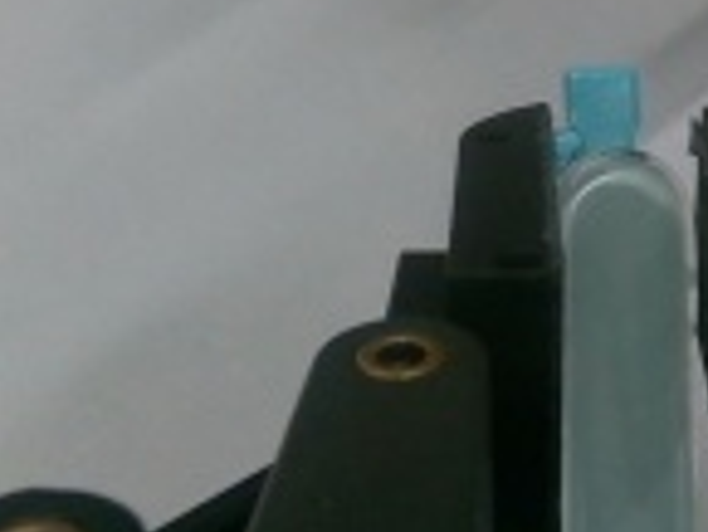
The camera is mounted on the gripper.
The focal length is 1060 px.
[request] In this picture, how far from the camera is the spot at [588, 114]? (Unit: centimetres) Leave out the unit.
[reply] 9.6
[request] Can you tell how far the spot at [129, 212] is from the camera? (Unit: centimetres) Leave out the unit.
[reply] 18.1
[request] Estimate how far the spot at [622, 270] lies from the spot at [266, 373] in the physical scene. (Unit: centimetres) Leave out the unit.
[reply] 8.3
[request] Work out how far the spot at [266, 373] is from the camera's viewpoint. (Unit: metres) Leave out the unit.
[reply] 0.165
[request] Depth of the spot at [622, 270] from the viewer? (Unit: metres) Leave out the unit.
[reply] 0.092
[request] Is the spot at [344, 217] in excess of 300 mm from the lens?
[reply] no
